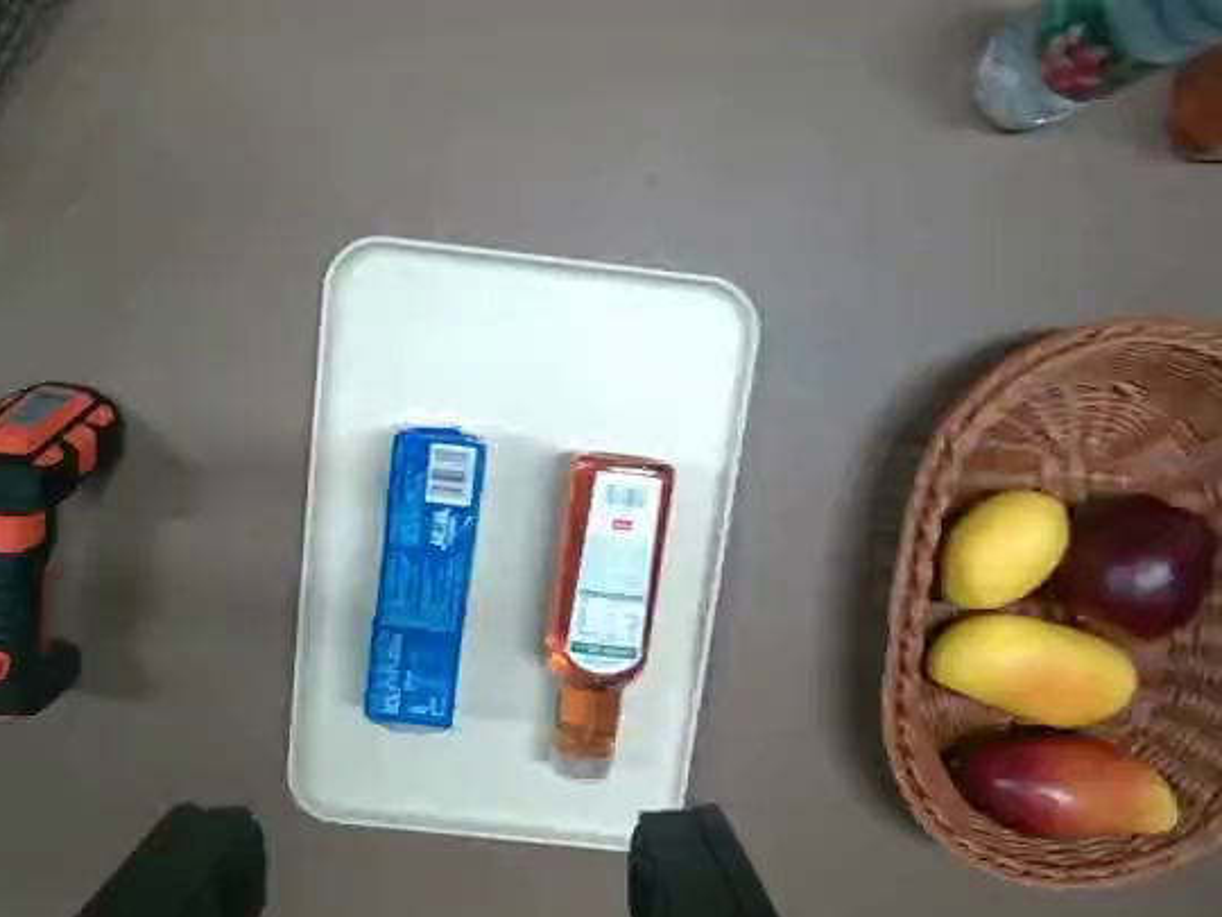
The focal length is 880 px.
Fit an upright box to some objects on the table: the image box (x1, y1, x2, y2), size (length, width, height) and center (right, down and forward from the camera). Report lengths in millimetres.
1. orange bottle: [545, 453, 674, 770]; [193, 59, 61]; [-9, 93, 536] mm

